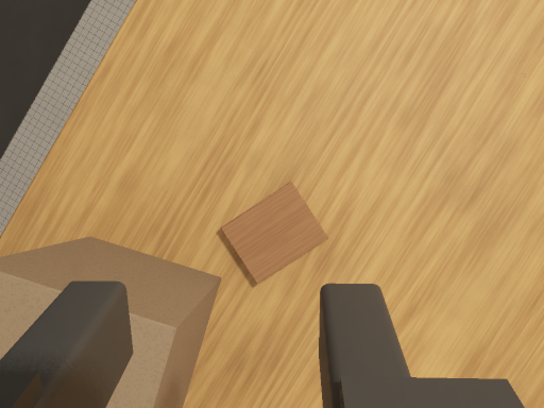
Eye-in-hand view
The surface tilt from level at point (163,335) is 0 deg.
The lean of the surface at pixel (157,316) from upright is 1 deg.
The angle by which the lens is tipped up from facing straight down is 4 deg.
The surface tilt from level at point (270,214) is 0 deg.
